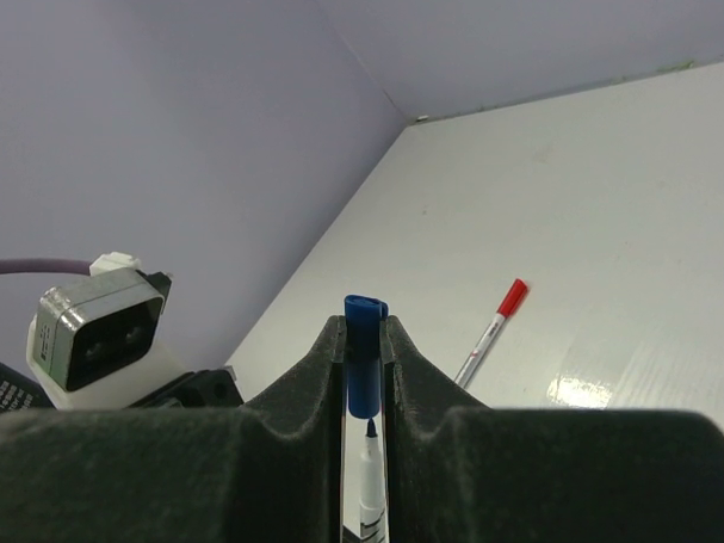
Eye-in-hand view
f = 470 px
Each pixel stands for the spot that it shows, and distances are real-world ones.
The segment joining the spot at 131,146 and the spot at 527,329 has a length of 24.1in.
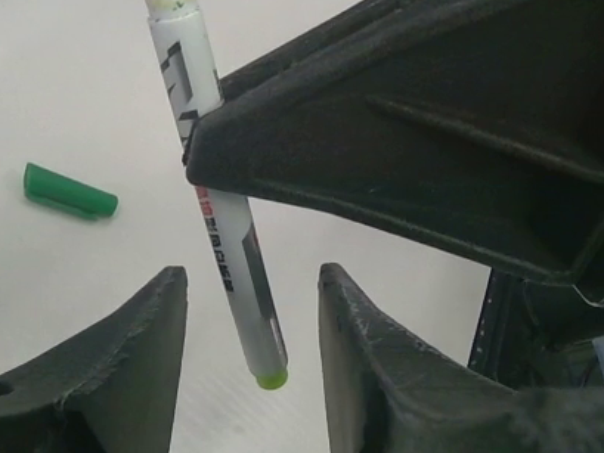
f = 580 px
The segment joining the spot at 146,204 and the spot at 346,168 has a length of 7.4in.
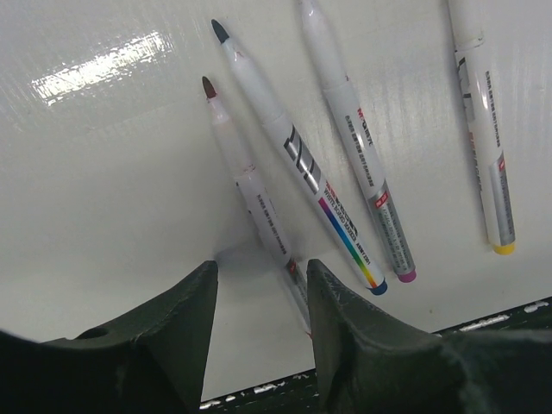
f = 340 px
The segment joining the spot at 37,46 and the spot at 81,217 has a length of 2.5in.
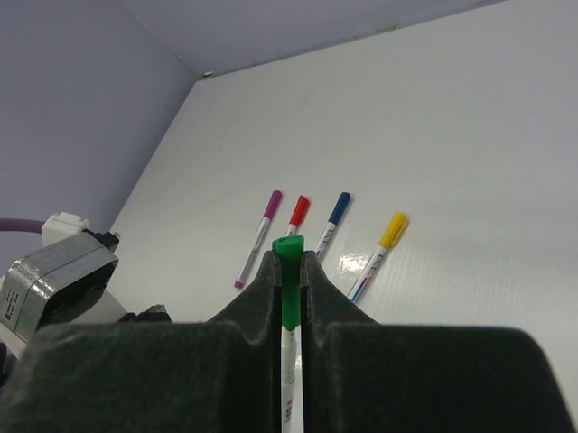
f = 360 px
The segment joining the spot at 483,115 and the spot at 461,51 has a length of 4.5in.
